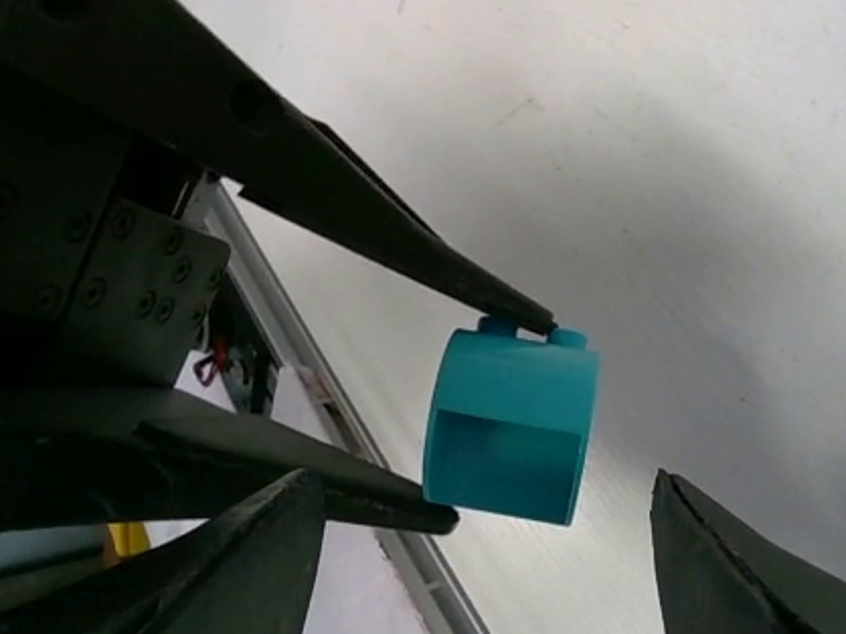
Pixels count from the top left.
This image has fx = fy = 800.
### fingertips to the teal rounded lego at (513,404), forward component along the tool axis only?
Still 1.8 cm.

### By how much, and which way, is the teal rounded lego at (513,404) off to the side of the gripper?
Estimate: 0.5 cm right.

